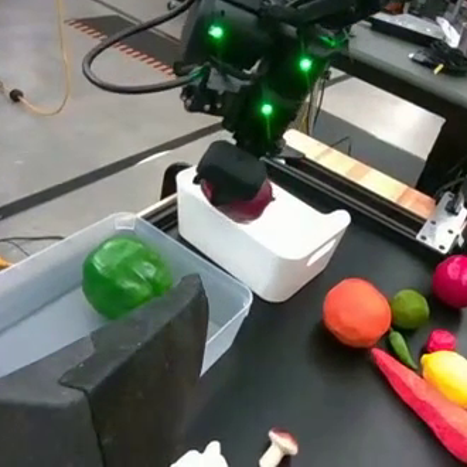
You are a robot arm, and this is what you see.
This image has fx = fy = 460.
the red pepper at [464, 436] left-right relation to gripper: Right.
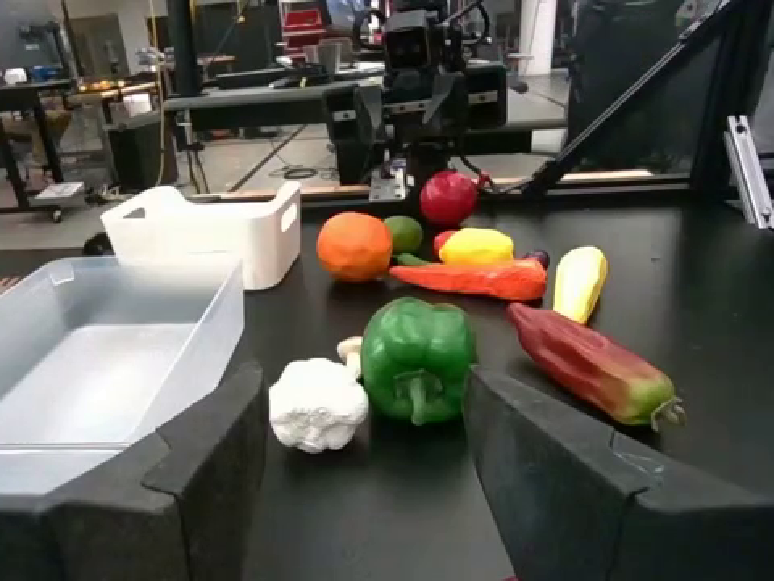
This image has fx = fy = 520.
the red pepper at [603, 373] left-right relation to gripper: Right.
